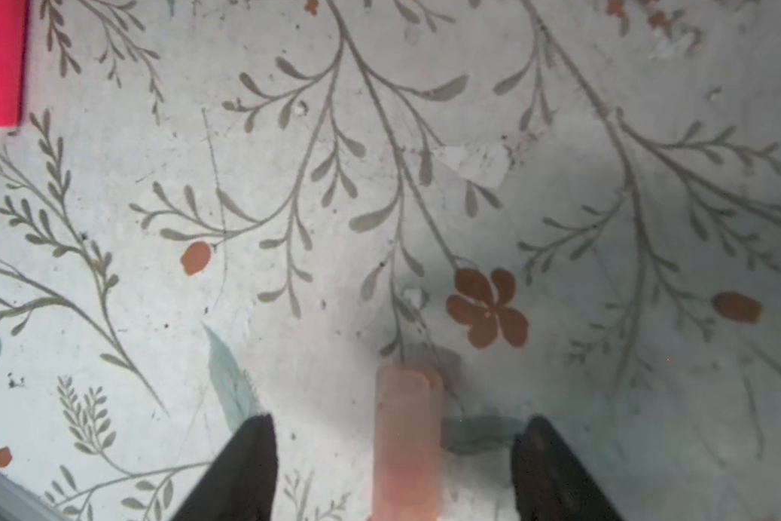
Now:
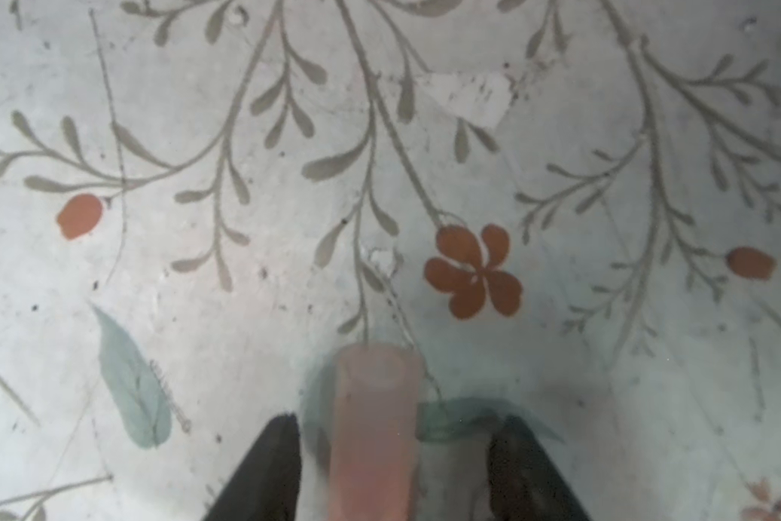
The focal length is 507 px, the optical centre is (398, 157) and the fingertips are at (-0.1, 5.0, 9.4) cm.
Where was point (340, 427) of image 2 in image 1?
[380, 432]
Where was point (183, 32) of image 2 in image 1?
[263, 122]
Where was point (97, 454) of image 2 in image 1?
[207, 441]
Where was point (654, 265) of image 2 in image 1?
[645, 306]
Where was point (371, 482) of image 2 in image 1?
[406, 480]
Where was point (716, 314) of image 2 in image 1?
[708, 353]
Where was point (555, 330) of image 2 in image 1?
[559, 361]
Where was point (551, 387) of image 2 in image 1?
[559, 411]
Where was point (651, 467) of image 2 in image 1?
[657, 494]
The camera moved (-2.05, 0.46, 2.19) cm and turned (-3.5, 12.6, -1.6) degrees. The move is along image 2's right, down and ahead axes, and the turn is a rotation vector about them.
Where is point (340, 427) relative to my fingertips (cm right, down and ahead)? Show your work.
Match in image 1: (380, 432)
Lens distortion: small
With the camera's turn undone = (380, 432) rotated by (3.5, -12.6, 1.6) degrees = (261, 399)
Disparity in x = 261 − 340 = -79 px
Pixels from centre = 261 − 398 = -137 px
Depth = (focal length × move right − pixels from centre × move ahead) ÷ disparity = (507 × (-2.05) − (-137) × 2.19) ÷ (-79) = (-1039.35 − (-300.03)) ÷ (-79) = -739.32 ÷ (-79) = 9.4 cm
Right of the camera ≈ -1.1 cm
Down from the camera ≈ 4.7 cm
Offset = (right, down, depth) − fingertips = (-1.1, 4.7, 9.4) − (-0.1, 5.0, 9.4) = (-1.0, -0.3, 0.0) cm
Would the fingertips close on that exact spot? yes
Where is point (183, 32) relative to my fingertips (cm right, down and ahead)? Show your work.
Match in image 1: (263, 122)
Lens distortion: small
With the camera's turn undone = (263, 122) rotated by (3.5, -12.6, 1.6) degrees = (134, 80)
Disparity in x = 134 − 183 = -49 px
Pixels from centre = 134 − 398 = -264 px
Depth = (focal length × move right − pixels from centre × move ahead) ÷ disparity = (507 × (-2.05) − (-264) × 2.19) ÷ (-49) = (-1039.35 − (-578.16)) ÷ (-49) = -461.19 ÷ (-49) = 9.4 cm
Right of the camera = (x − centre x) × depth ÷ focal length = (183 − 398) × 9.4 ÷ 507 = -4.0 cm
Down from the camera = (y − centre y) × depth ÷ focal length = (32 − 157) × 9.4 ÷ 507 = -2.3 cm
Offset = (right, down, depth) − fingertips = (-4.0, -2.3, 9.4) − (-0.1, 5.0, 9.4) = (-3.9, -7.3, 0.0) cm
Would the fingertips close on that exact spot? no
